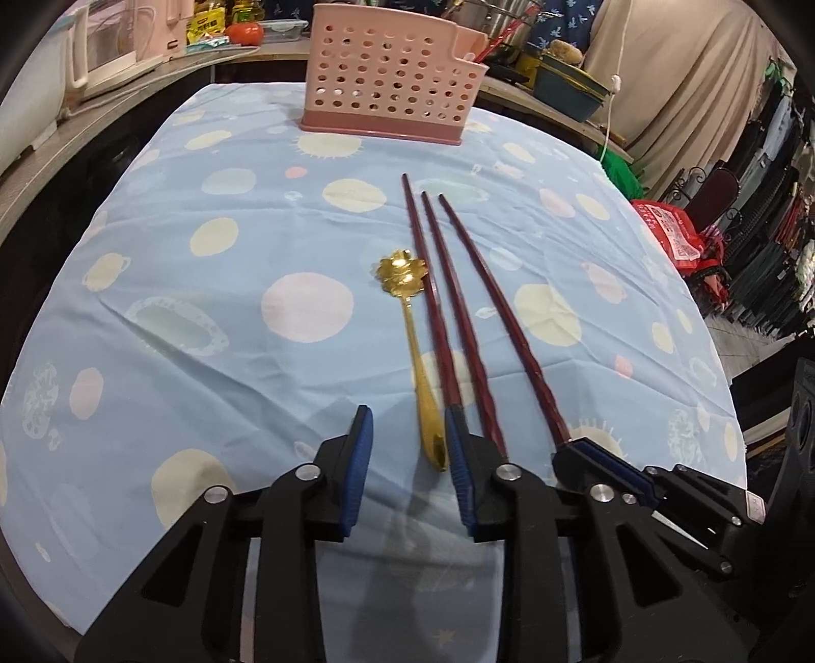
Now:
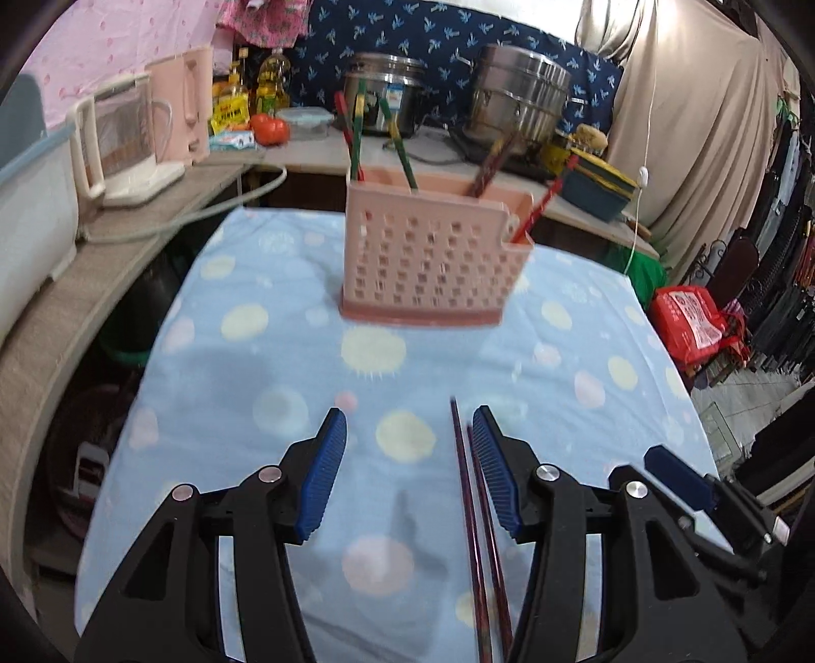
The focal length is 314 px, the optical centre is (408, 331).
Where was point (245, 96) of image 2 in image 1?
[222, 9]
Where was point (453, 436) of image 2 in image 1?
[406, 198]
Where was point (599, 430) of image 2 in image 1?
[572, 234]
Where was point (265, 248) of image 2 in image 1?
[234, 101]
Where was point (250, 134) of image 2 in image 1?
[225, 38]
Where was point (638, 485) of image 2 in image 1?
on the gripper
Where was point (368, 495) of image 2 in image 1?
[307, 235]
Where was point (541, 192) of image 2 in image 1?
[511, 87]
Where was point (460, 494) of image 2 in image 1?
[414, 242]
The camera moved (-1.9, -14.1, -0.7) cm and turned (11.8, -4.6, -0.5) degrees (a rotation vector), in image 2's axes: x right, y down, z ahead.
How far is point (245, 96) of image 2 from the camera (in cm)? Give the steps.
In image 1: (222, 9)
Lens distortion: too large to triangulate
Estimated depth ≈ 56.7 cm
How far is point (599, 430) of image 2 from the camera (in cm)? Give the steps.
In image 1: (572, 234)
Lens distortion: too large to triangulate
Estimated depth ≈ 27.1 cm
